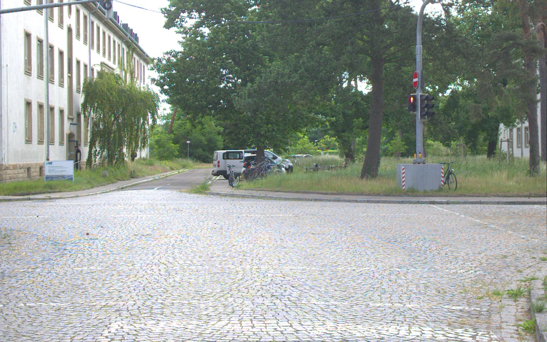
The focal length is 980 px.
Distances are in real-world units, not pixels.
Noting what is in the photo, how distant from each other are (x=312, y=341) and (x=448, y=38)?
2957 centimetres

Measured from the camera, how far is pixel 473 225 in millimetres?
20599

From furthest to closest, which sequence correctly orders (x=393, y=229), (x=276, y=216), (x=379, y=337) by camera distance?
(x=276, y=216) → (x=393, y=229) → (x=379, y=337)

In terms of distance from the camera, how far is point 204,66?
175 feet

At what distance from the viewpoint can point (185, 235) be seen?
686 inches

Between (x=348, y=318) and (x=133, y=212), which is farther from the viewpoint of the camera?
(x=133, y=212)

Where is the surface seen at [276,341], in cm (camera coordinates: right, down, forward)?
(4, 140, 794)

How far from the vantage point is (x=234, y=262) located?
13176mm

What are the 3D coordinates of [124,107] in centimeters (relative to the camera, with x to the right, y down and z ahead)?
(-956, -387, 6360)

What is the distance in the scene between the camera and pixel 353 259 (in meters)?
13.8

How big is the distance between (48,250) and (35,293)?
15.8 feet

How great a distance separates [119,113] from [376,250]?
51.7 metres

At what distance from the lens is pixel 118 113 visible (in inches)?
2544

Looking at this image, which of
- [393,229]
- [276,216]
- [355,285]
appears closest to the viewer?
[355,285]

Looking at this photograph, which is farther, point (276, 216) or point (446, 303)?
point (276, 216)

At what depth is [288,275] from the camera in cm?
1197

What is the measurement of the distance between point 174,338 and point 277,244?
8.11m

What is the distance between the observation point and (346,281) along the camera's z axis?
38.1 feet

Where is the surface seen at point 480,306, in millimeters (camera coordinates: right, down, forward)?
(2153, 1418, 10065)

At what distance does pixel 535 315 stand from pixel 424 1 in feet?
104

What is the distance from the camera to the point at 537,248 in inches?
627

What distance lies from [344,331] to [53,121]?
155 feet

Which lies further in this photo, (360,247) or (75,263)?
(360,247)
